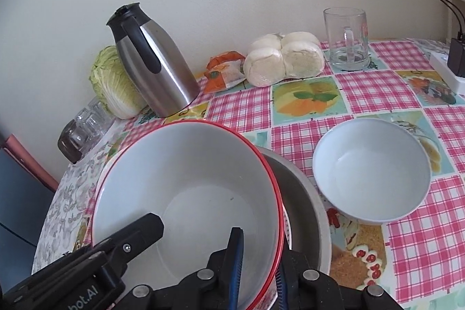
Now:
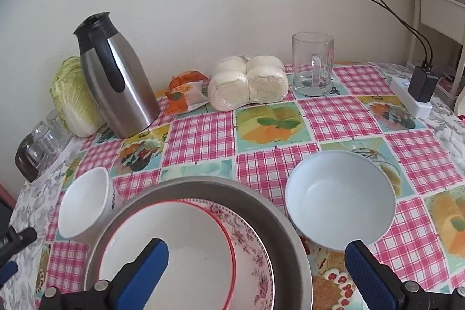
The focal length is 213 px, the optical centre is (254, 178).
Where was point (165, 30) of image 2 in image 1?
[199, 14]
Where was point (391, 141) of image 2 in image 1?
[430, 116]
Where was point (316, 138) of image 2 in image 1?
[352, 110]
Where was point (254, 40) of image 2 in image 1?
[289, 19]
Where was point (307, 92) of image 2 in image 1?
[345, 67]
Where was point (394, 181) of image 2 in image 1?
[433, 156]
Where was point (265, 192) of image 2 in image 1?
[299, 163]
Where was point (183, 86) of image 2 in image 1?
[221, 65]
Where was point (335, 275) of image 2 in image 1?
[364, 253]
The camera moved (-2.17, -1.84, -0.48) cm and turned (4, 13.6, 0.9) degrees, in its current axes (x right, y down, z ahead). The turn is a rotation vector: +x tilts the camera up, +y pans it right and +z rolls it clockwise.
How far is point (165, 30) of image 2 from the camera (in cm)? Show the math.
In image 1: (199, 14)
Lens distortion: too large to triangulate
Depth ≈ 39.5 cm
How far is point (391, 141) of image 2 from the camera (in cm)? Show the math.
In image 1: (430, 116)
Lens distortion: too large to triangulate
Depth ≈ 28.7 cm
